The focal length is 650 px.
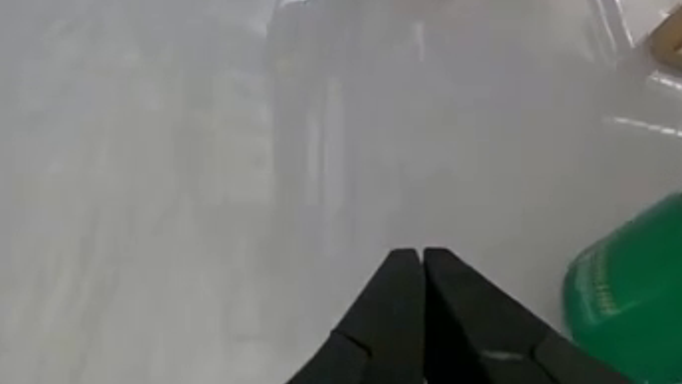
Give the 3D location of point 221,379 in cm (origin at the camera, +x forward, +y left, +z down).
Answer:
(19.7, 3.6, 5.6)

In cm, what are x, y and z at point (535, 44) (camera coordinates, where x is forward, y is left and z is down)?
(34.1, -10.4, -7.9)

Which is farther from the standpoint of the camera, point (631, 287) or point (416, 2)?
point (416, 2)

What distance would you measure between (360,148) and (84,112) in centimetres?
10.4

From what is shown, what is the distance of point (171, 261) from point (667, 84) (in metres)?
0.304

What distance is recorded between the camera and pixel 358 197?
0.817ft

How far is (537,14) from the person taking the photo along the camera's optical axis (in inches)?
14.01

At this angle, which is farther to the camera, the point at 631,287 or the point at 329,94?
the point at 329,94

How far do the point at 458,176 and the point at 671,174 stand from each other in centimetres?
13.2

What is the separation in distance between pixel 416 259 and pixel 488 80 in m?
0.230

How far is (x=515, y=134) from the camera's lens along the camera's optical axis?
300mm

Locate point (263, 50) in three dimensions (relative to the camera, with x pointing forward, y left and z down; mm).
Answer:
(270, 32, -59)

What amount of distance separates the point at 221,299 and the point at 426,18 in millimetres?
182

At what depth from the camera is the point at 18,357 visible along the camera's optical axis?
18.1 cm

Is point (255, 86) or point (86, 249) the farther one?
point (255, 86)

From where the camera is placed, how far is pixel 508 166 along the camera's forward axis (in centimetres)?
28.7

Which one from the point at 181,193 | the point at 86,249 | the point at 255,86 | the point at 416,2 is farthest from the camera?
the point at 416,2

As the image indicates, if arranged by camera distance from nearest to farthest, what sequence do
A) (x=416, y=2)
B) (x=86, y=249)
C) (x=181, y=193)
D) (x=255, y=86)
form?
(x=86, y=249)
(x=181, y=193)
(x=255, y=86)
(x=416, y=2)

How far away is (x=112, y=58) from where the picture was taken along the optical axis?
24.1 centimetres

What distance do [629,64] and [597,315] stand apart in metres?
0.193

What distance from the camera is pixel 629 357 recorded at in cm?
22.3

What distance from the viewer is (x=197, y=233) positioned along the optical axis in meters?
0.218

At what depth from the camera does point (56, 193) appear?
20.8 cm
